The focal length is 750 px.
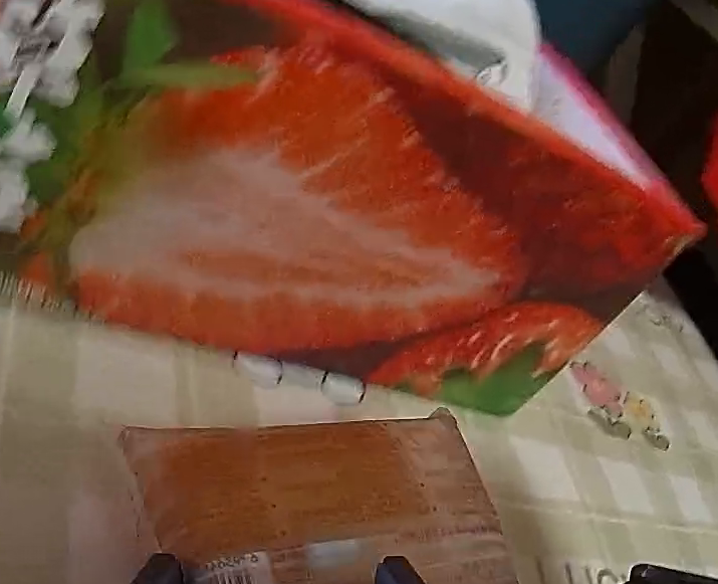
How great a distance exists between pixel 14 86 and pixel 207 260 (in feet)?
0.25

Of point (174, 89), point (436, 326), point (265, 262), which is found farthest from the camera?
point (436, 326)

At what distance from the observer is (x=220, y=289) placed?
8.66 inches

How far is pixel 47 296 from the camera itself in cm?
20.4

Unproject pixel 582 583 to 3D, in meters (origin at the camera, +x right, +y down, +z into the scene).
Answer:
(0.093, 0.114, 0.280)

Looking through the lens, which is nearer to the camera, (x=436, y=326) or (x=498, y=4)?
(x=436, y=326)

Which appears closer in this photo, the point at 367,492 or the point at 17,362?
the point at 367,492

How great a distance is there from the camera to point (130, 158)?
0.590 ft

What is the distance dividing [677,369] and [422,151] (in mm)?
382

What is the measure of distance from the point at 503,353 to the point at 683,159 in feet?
2.18

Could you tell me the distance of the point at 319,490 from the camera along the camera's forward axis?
0.577 feet

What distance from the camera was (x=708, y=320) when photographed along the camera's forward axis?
0.91 m

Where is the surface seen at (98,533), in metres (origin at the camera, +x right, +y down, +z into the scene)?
(-0.067, 0.061, 0.179)

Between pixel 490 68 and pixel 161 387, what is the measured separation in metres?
0.19

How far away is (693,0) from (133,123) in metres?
0.58

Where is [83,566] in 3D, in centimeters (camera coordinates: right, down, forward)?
(-6.8, 6.8, 17.0)

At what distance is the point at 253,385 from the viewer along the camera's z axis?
0.825 feet

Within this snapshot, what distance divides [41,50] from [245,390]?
0.13 m

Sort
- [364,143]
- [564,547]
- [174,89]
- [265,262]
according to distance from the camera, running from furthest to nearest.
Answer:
[564,547] > [265,262] > [364,143] > [174,89]

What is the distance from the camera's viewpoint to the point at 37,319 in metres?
0.22

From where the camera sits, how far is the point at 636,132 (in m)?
0.85

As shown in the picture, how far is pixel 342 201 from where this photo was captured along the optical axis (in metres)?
0.21
